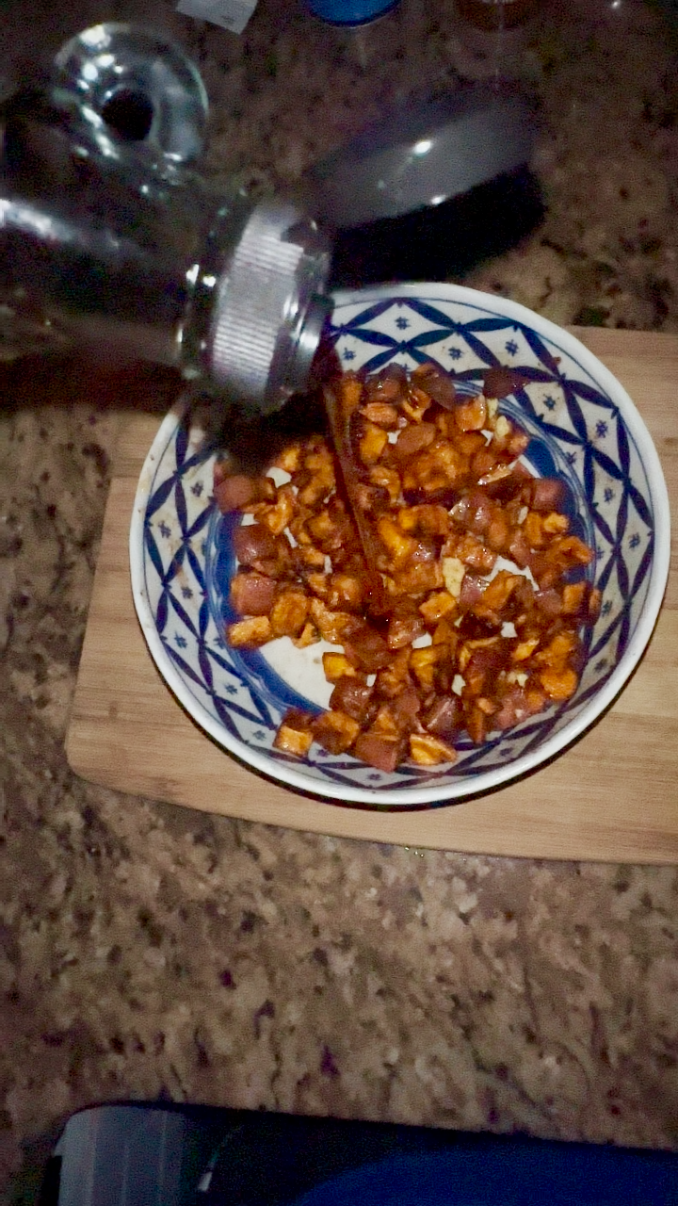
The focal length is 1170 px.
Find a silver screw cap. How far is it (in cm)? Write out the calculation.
Pixel: (269, 309)
Edges: (250, 410), (288, 203)
Apparent size = sqrt((288 - 250)**2 + (410 - 203)**2) = 210 px
Real size ~ 5.7 cm
Depth = focal length * real size / apparent size = 1170 * 5.7 / 210 = 31.8 cm
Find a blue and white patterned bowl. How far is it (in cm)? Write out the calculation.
Pixel: (293, 676)
Edges: (170, 686), (637, 415)
Apparent size = sqrt((637 - 170)**2 + (686 - 415)**2) = 540 px
Real size ~ 20.1 cm
Depth = focal length * real size / apparent size = 1170 * 20.1 / 540 = 43.5 cm
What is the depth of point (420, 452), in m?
0.469
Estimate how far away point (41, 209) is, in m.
0.332
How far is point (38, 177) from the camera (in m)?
0.335
